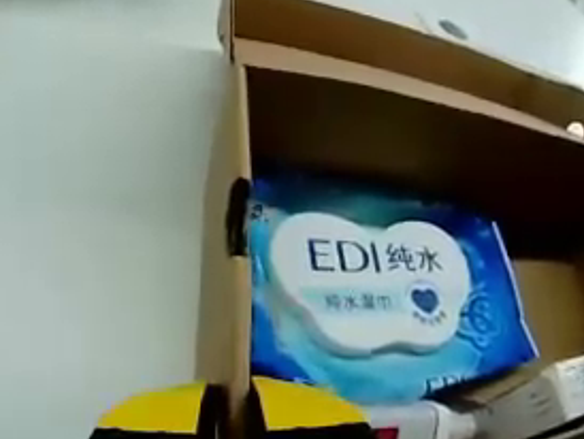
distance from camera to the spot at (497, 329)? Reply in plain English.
I'd say 22.2 cm.
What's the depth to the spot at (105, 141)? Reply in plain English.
I'd say 25.1 cm.
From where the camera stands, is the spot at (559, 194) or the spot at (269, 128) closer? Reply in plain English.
That would be the spot at (269, 128).
